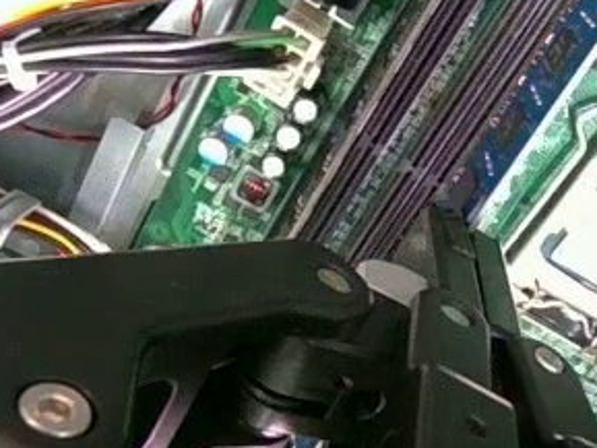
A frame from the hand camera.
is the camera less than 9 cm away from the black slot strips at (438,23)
no
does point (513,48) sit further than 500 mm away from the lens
no
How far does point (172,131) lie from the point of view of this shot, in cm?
24.1 cm
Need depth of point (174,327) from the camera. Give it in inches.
3.7 in
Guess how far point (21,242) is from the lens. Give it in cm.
23.1 cm
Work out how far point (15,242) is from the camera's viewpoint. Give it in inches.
9.1 in
